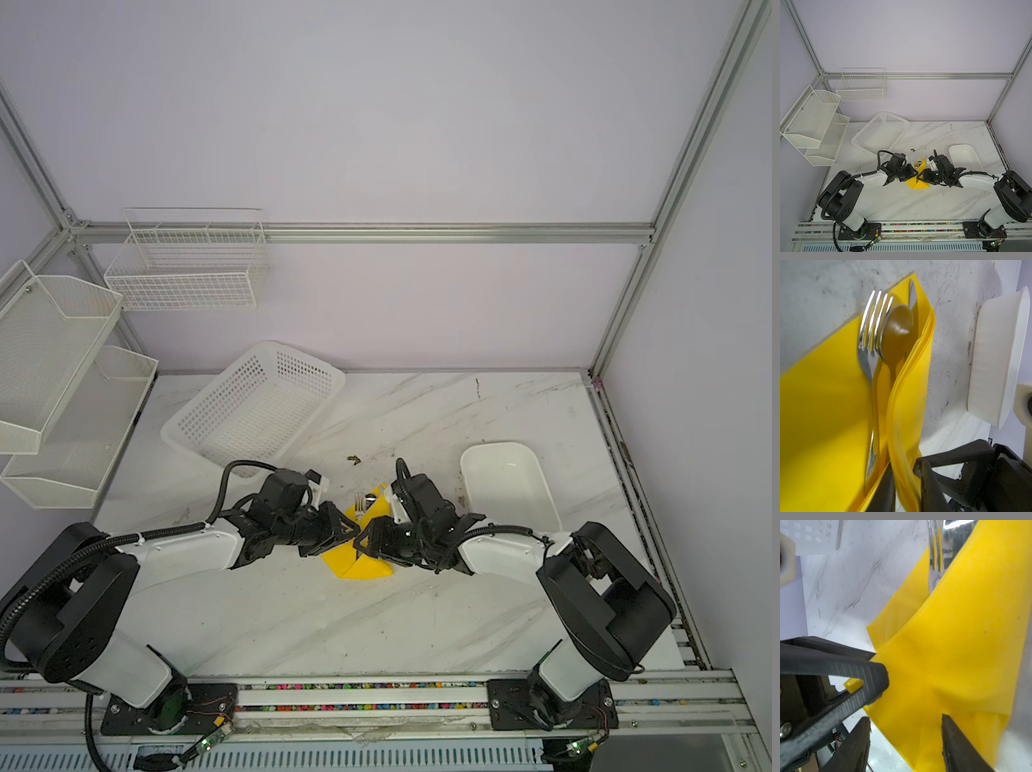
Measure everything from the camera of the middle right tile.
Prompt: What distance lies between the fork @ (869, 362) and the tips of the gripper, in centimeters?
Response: Approximately 7.8 cm.

